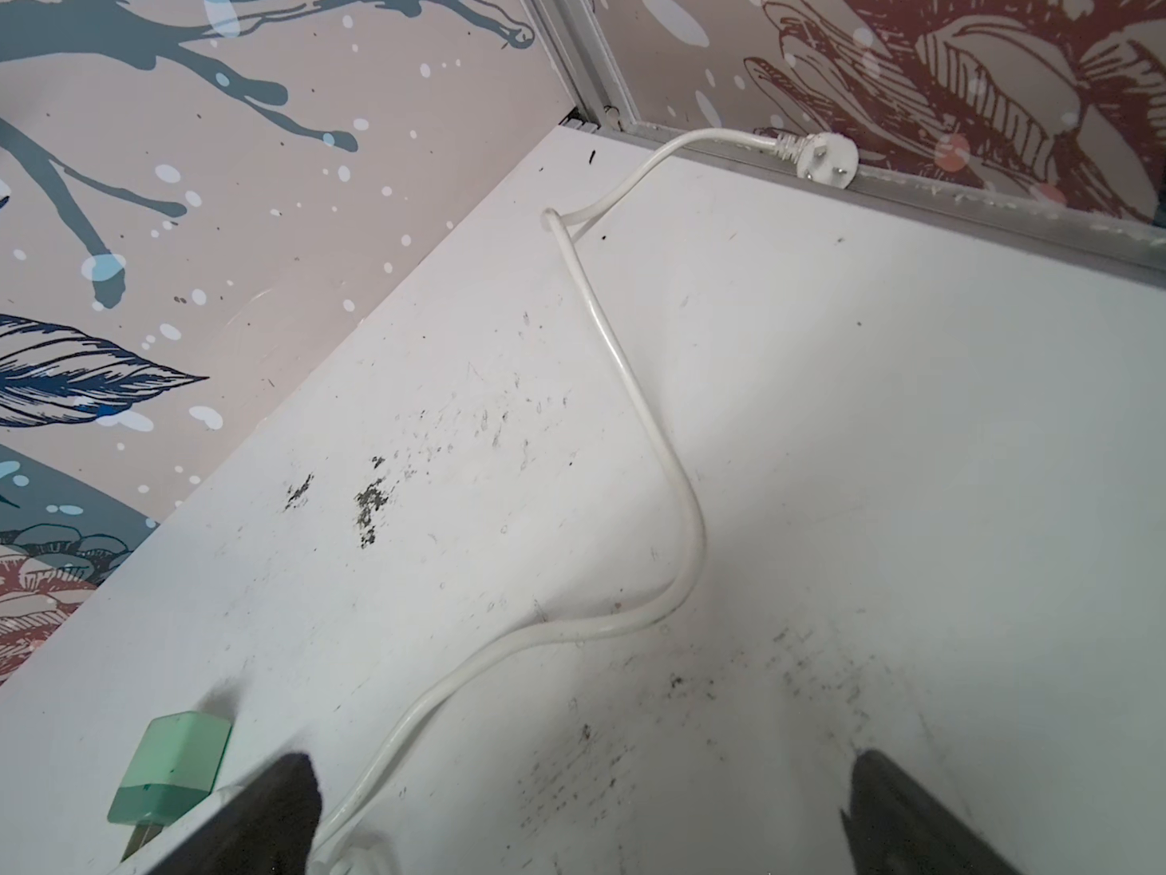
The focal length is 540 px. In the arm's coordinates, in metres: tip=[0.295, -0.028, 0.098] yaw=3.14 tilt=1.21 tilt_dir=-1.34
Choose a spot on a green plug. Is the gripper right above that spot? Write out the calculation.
Green plug: at (172, 769)
Spot straight below the gripper: (736, 831)
Gap right in the image ≈ -0.265 m
Gap up in the image ≈ 0.039 m
Image right, in the arm's axes = (cos(yaw), sin(yaw)) = (cos(3.14), sin(3.14)) = (-1.000, 0.002)
Image up, in the arm's axes = (-sin(yaw), cos(yaw)) = (-0.002, -1.000)
Move = gap right * image right + gap up * image up = -0.265 * (-1.000, 0.002) + 0.039 * (-0.002, -1.000) = (0.265, -0.040) m
Goal = tip + move = (0.295, -0.028) + (0.265, -0.040) = (0.560, -0.068) m
Length of the move = sqrt(0.265^2 + (-0.040)^2) = 0.268 m
Lined up (within 0.02 m)? 0.268 >= 0.02, so no
